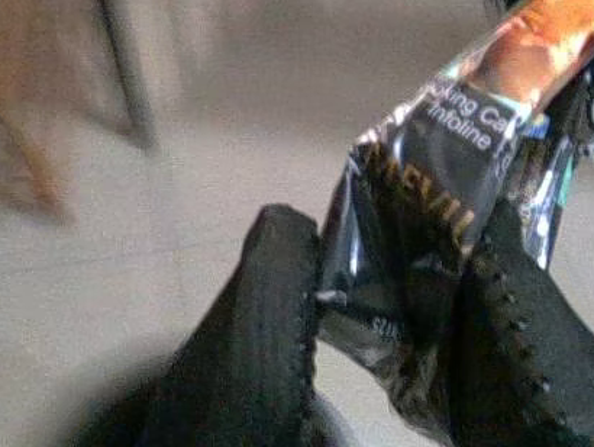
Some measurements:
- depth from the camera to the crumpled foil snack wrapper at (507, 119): 0.074 metres.
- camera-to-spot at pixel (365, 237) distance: 0.081 metres.
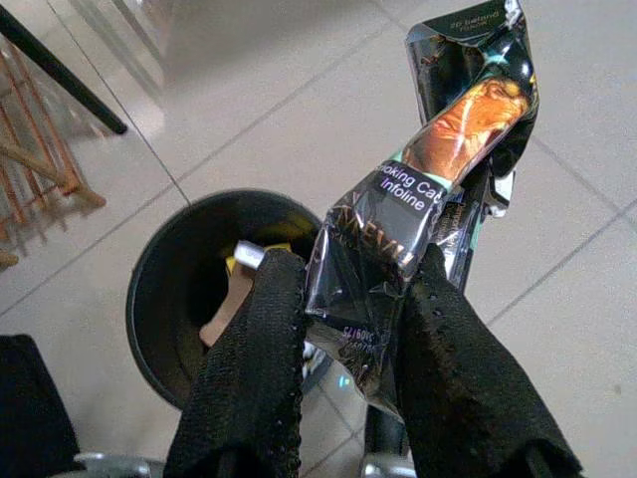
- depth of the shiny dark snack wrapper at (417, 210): 0.073 metres.
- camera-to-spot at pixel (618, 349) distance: 0.575 metres.
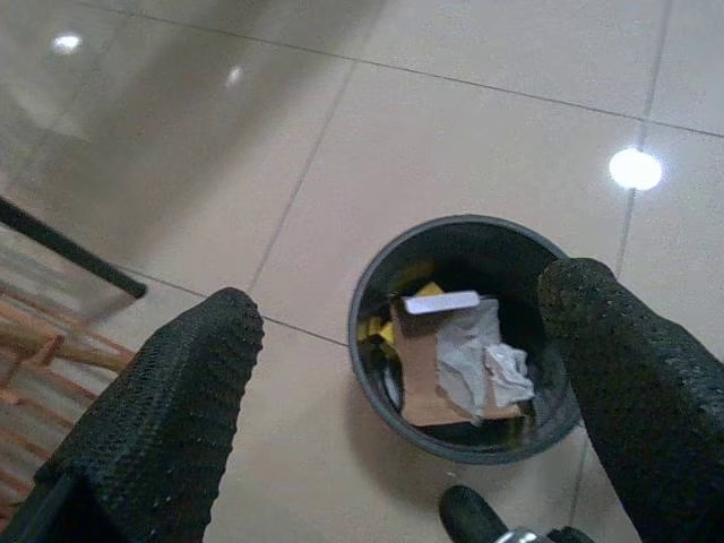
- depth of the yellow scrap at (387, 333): 0.606 metres.
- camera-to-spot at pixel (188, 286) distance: 0.774 metres.
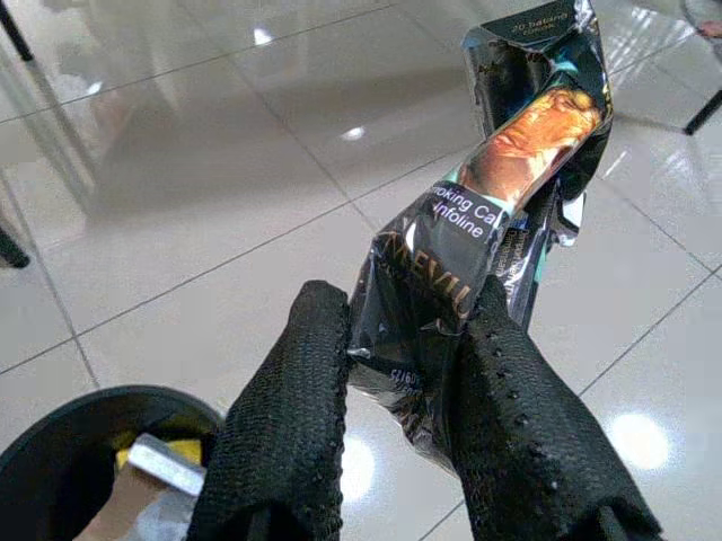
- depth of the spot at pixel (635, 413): 0.760 metres.
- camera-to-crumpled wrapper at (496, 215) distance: 0.077 metres.
